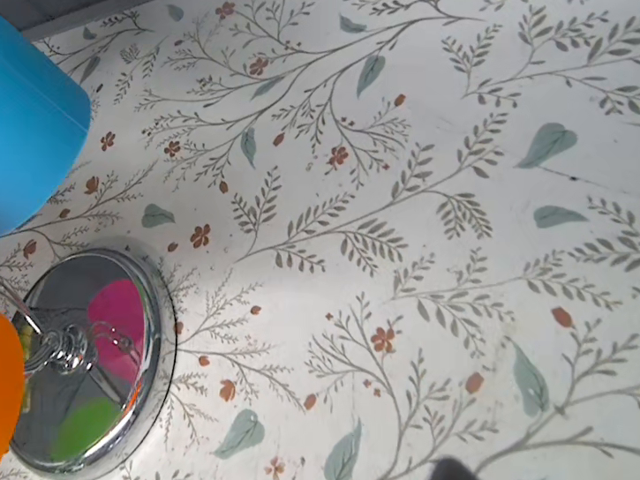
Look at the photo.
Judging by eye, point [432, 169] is 0.369 m from the camera.
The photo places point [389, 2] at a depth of 0.423 m.
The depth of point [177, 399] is 0.376 m.
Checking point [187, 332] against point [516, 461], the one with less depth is point [516, 461].
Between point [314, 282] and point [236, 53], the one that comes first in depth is point [314, 282].
